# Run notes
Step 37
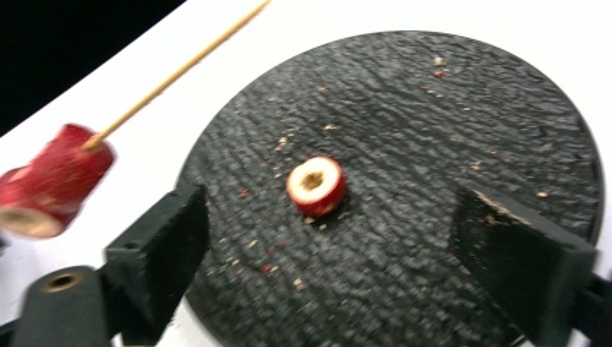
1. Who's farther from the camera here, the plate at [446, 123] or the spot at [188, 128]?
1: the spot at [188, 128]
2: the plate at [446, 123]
1
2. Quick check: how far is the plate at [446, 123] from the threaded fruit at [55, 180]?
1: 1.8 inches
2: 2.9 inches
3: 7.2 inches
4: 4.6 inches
3
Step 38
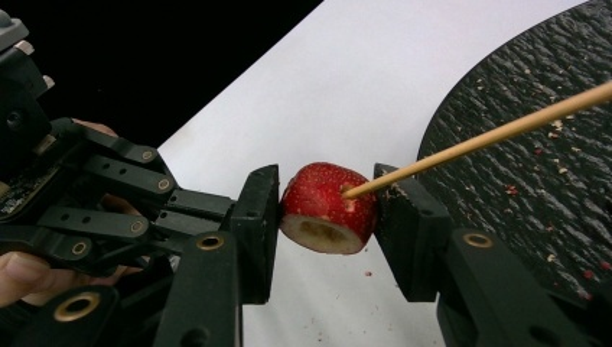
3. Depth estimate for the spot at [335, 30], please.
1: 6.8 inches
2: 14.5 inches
2
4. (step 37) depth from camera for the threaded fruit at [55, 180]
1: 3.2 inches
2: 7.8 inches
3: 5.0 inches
3
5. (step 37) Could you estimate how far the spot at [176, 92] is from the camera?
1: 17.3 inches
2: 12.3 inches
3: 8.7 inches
2
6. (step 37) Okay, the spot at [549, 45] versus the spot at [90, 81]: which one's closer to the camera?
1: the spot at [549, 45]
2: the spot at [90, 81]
1
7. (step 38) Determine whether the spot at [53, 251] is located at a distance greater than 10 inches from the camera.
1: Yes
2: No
2
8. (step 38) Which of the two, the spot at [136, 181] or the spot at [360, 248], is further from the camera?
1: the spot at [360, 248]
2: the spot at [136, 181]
2
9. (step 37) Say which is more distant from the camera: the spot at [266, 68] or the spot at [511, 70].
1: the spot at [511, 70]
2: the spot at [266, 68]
2
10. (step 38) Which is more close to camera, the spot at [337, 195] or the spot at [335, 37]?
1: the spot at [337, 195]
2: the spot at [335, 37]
1
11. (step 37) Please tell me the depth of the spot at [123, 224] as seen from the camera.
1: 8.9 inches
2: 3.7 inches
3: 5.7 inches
1
